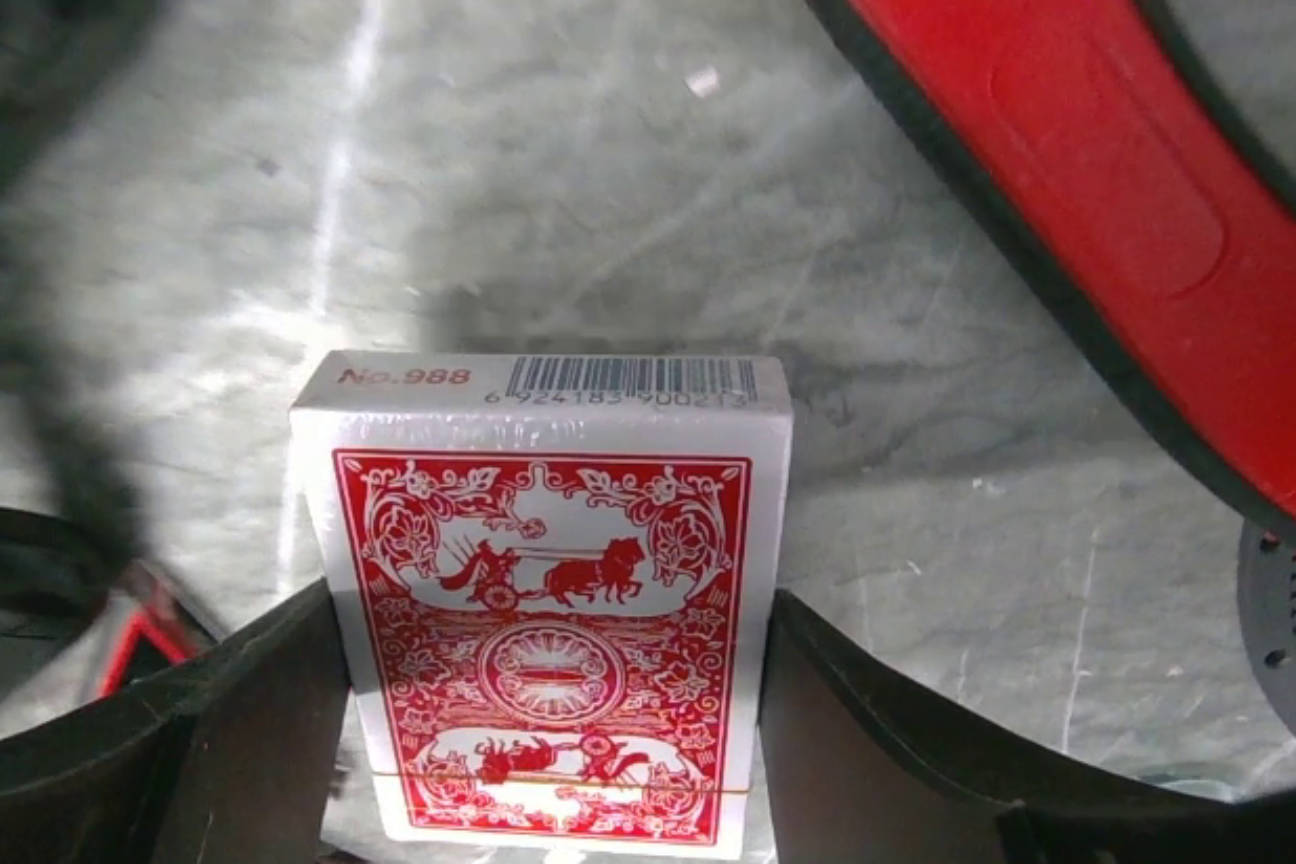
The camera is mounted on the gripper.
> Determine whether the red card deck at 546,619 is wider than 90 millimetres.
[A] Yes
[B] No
B
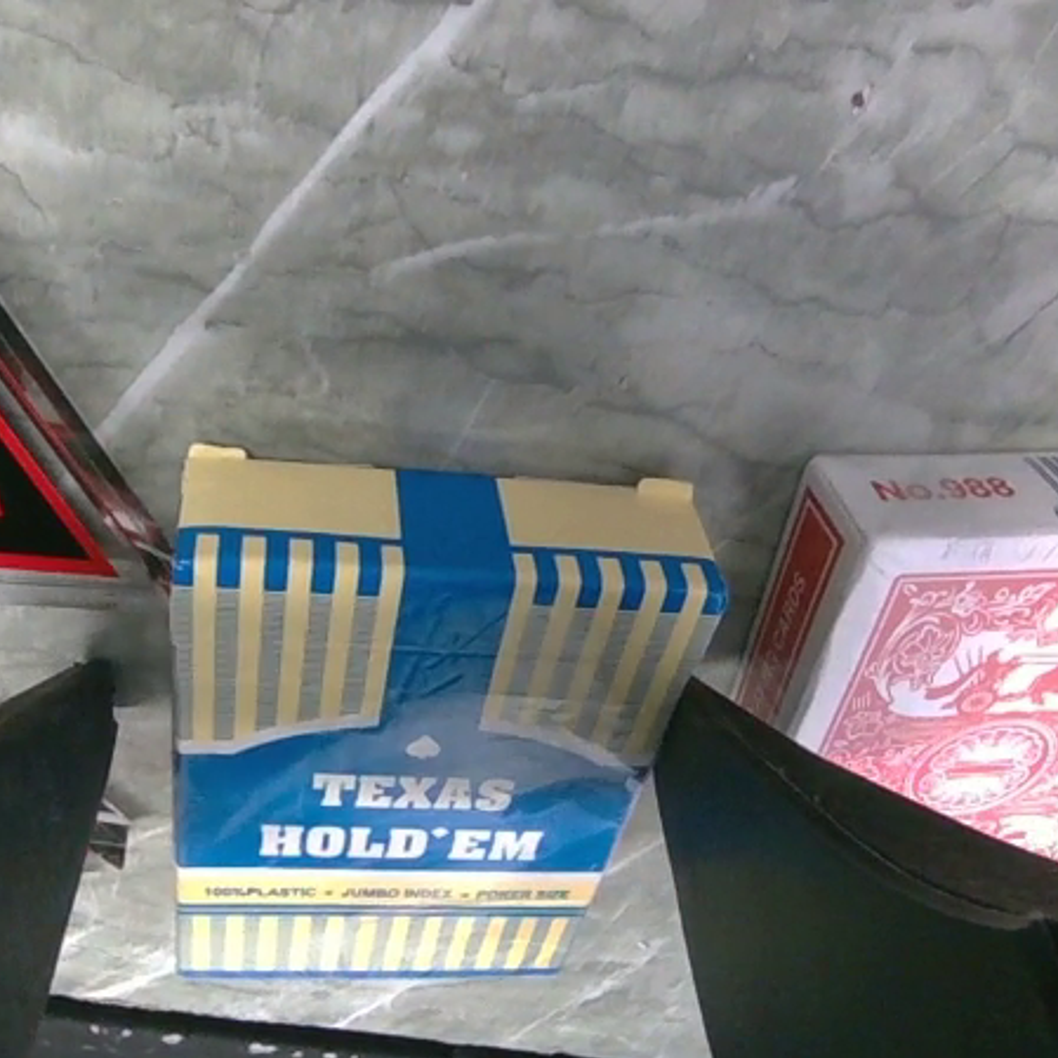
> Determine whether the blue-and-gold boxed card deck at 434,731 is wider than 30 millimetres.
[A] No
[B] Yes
B
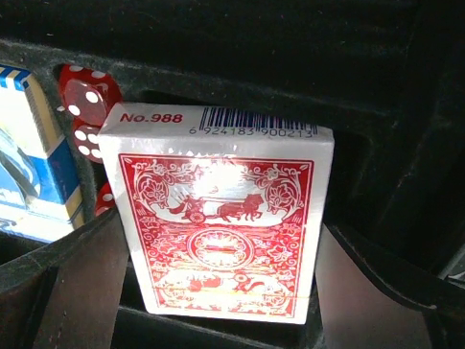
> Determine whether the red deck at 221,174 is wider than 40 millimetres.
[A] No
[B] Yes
B
